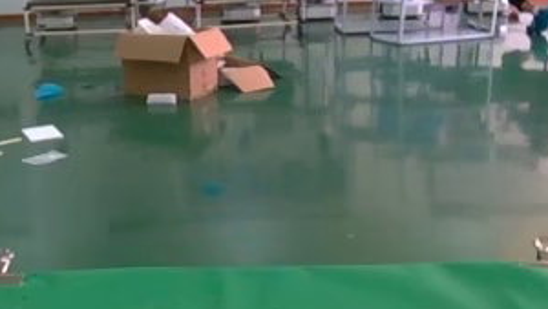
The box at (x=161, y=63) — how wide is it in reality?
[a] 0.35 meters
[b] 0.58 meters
[a] 0.35 meters

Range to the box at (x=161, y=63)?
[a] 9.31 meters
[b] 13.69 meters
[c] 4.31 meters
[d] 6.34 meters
[c] 4.31 meters

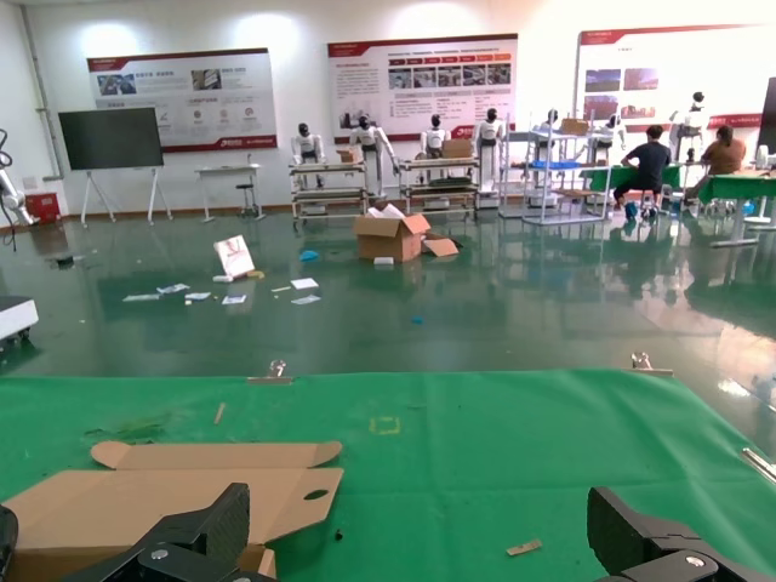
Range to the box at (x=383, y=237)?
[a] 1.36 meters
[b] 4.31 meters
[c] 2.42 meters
[b] 4.31 meters

